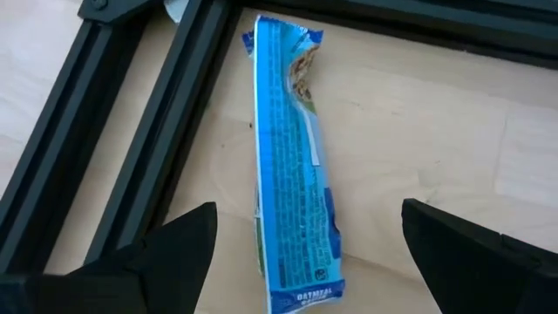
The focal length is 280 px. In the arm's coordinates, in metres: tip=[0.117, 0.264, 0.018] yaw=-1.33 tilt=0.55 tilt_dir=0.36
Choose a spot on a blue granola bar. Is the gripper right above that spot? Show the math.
Blue granola bar: pixel (292, 166)
Spot straight below the gripper: (307, 209)
Gap right in the picture ≈ -0.006 m
Gap up in the picture ≈ 0.017 m
Picture right, in the arm's axes = (cos(yaw), sin(yaw)) = (cos(-1.33), sin(-1.33)) = (0.238, -0.971)
Picture up, in the arm's axes = (-sin(yaw), cos(yaw)) = (0.971, 0.238)
Move = gap right · picture right + gap up · picture up = -0.006 · (0.238, -0.971) + 0.017 · (0.971, 0.238) = (0.015, 0.010) m
New position = tip + move = (0.117, 0.264) + (0.015, 0.010) = (0.132, 0.274) m
Distance to move = √(0.015² + 0.010²) = 0.018 m
Lined up (within 0.02 m)? 0.018 < 0.02, so yes
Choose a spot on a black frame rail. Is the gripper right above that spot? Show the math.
Black frame rail: pixel (155, 131)
Spot straight below the gripper: (307, 209)
Gap right in the picture ≈ -0.073 m
Gap up in the picture ≈ 0.038 m
Picture right, in the arm's axes = (cos(yaw), sin(yaw)) = (cos(-1.33), sin(-1.33)) = (0.238, -0.971)
Picture up, in the arm's axes = (-sin(yaw), cos(yaw)) = (0.971, 0.238)
Move = gap right · picture right + gap up · picture up = -0.073 · (0.238, -0.971) + 0.038 · (0.971, 0.238) = (0.020, 0.080) m
New position = tip + move = (0.117, 0.264) + (0.020, 0.080) = (0.137, 0.344) m
Distance to move = √(0.020² + 0.080²) = 0.082 m
Lined up (within 0.02 m)? 0.082 ≥ 0.02, so no
